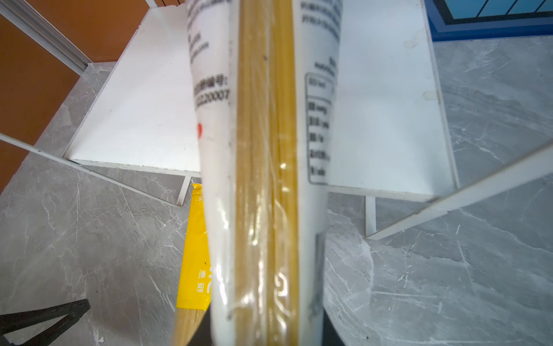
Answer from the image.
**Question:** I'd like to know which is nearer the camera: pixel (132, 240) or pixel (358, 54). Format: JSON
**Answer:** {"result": "pixel (358, 54)"}

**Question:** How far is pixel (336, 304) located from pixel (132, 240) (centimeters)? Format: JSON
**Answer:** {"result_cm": 31.6}

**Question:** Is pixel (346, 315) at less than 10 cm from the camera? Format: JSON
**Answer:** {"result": false}

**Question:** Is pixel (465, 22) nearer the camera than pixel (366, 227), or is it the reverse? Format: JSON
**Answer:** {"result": "pixel (366, 227)"}

